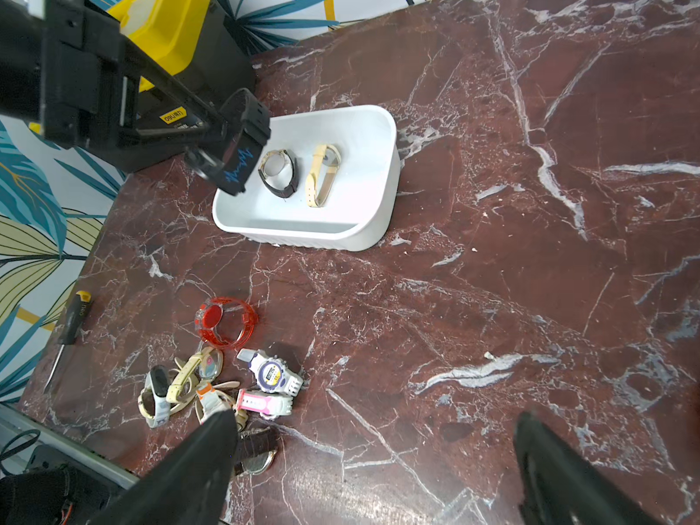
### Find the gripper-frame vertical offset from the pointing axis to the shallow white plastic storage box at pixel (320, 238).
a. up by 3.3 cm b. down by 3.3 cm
b. down by 3.3 cm

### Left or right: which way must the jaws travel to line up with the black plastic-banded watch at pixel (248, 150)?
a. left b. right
a. left

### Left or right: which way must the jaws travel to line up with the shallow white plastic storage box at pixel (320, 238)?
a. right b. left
b. left

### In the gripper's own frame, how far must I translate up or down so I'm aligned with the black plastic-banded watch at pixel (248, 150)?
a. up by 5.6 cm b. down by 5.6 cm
a. up by 5.6 cm

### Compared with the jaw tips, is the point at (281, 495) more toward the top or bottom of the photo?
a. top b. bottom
b. bottom

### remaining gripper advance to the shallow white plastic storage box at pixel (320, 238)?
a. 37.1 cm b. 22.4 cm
b. 22.4 cm

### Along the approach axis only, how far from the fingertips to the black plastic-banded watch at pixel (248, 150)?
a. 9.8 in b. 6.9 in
b. 6.9 in

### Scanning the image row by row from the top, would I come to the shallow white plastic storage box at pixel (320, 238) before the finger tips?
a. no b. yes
b. yes

